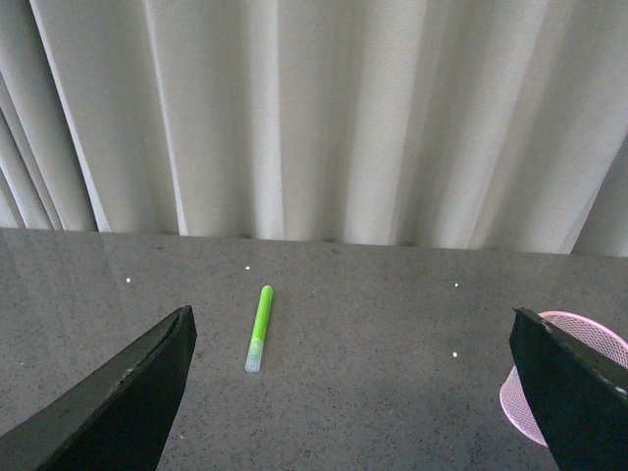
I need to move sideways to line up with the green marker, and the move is 7.6 centimetres left.
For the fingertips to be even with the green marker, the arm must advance 23.4 centimetres.
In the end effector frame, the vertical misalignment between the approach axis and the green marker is 26.2 centimetres down.
